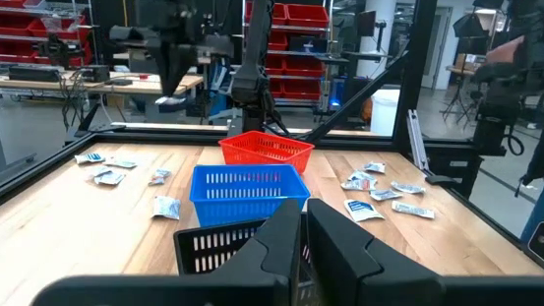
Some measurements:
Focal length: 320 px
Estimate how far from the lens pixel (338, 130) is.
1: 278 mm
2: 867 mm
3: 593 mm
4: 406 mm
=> 2
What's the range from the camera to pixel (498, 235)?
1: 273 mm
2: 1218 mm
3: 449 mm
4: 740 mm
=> 3
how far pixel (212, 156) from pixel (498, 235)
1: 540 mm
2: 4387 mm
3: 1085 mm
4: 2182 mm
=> 1
